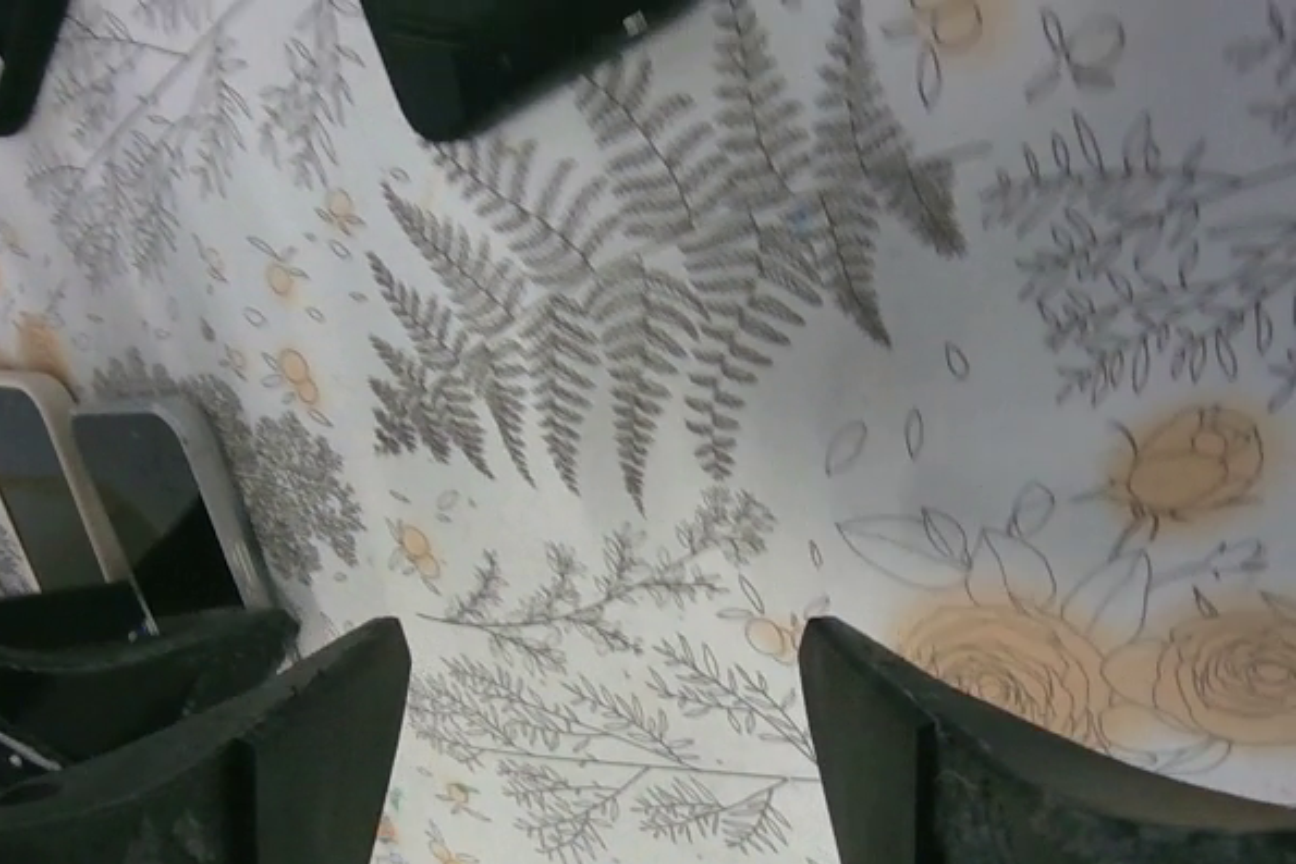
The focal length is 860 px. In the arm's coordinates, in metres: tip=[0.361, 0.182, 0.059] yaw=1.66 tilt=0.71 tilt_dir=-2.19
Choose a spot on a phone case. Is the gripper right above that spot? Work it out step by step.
Phone case: at (55, 403)
Going straight down, the gripper lands at: (724, 539)
Gap right in the picture ≈ -0.255 m
Gap up in the picture ≈ -0.004 m
Picture right, in the arm's axes = (cos(yaw), sin(yaw)) = (cos(1.66), sin(1.66)) = (-0.089, 0.996)
Picture up, in the arm's axes = (-sin(yaw), cos(yaw)) = (-0.996, -0.089)
Move = gap right × picture right + gap up × picture up = -0.255 × (-0.089, 0.996) + (-0.004) × (-0.996, -0.089) = (0.027, -0.254) m
Goal = tip + move = (0.361, 0.182) + (0.027, -0.254) = (0.388, -0.072) m
Length of the move = √(0.027² + (-0.254)²) = 0.255 m
Lined up (within 0.02 m)? 0.255 ≥ 0.02, so no
